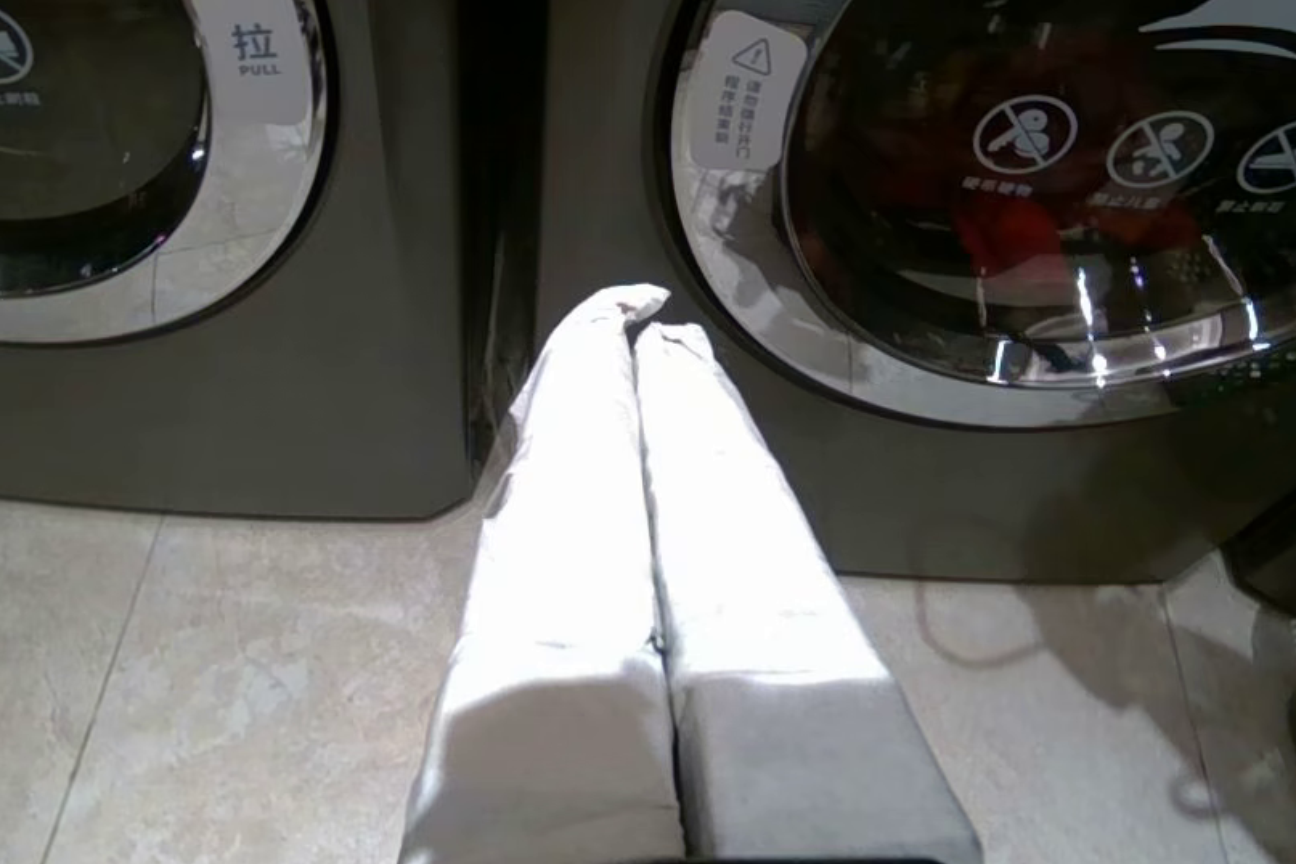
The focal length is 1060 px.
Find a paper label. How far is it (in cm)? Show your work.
Location: (750, 60)
Edge pixels: (690, 81), (789, 108)
Span in the image = √((789 - 690)² + (108 - 81)²) = 103 px
True span ≈ 5.7 cm
Depth = focal length × true span / span in the image = 1060 × 5.7 / 103 = 58.7 cm
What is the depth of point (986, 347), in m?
0.752
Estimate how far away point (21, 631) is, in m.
1.017
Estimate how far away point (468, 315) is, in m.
0.847
